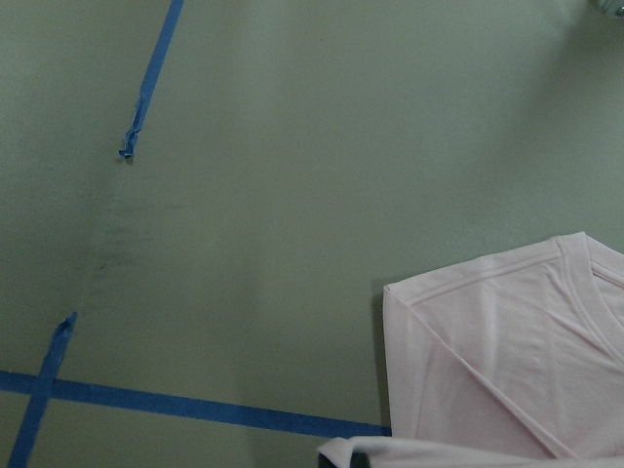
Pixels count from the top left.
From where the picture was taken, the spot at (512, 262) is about 30.3 cm away.
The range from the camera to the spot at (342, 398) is 25.9 cm.
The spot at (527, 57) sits 37.9 cm from the camera.
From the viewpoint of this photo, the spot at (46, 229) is 28.1 cm away.
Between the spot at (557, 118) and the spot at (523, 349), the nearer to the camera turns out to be the spot at (523, 349).
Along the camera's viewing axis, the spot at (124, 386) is 25.1 cm out.
